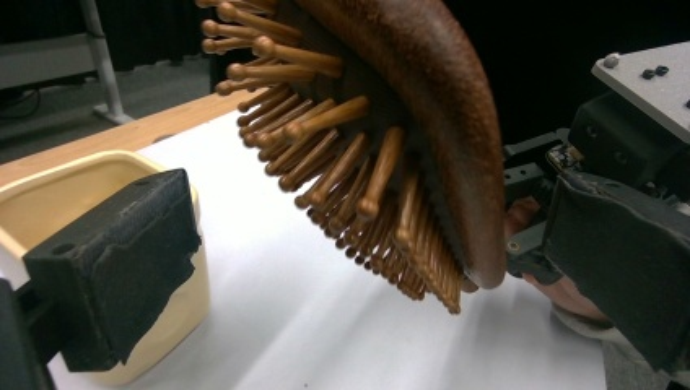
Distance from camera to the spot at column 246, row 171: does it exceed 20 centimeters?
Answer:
Yes.
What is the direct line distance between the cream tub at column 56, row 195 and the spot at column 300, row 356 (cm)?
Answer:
18.1
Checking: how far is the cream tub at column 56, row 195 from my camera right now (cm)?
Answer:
19.9
